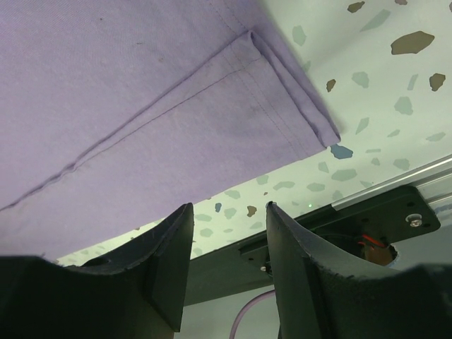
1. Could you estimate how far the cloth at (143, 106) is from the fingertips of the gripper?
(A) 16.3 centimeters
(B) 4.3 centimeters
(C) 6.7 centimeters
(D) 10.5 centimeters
D
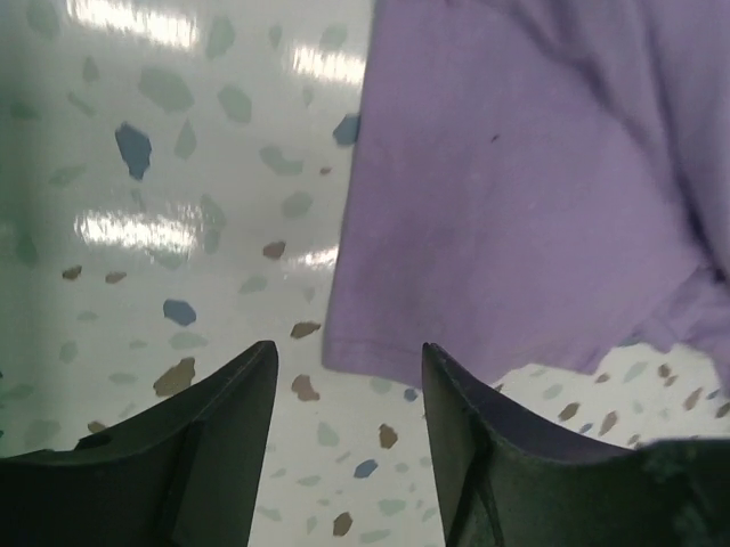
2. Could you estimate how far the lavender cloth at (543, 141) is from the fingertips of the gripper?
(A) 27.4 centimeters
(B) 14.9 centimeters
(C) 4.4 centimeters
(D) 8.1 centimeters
B
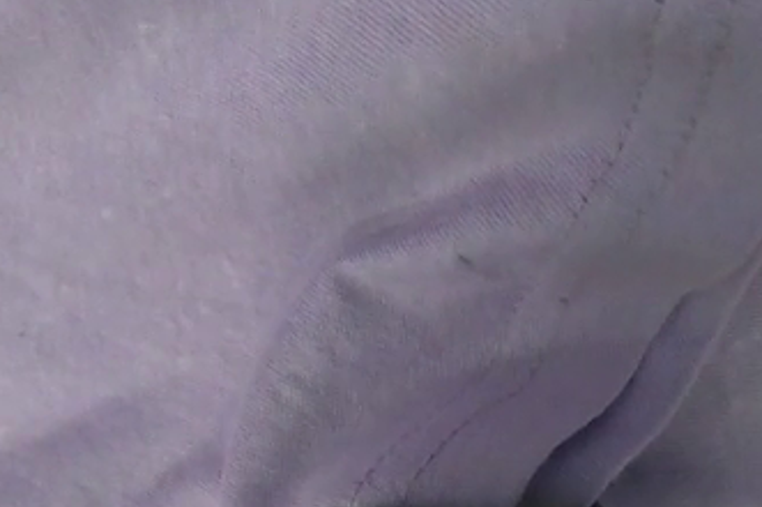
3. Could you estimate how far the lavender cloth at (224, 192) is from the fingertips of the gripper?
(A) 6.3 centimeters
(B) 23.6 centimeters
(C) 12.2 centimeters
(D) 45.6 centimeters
A
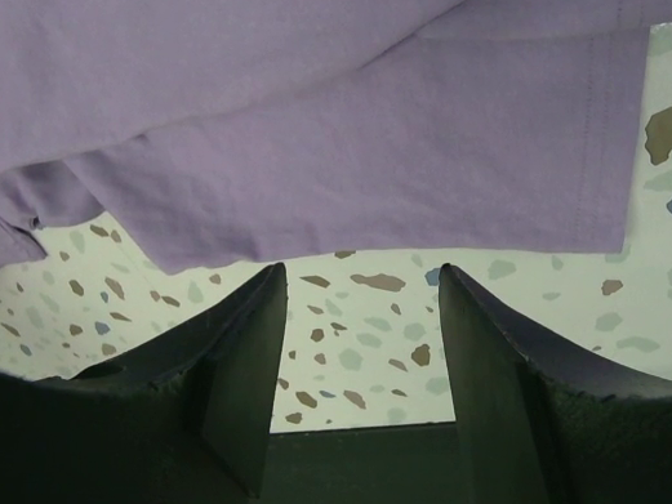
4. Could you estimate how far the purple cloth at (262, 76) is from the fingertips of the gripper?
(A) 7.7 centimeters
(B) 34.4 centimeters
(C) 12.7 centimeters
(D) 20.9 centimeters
C
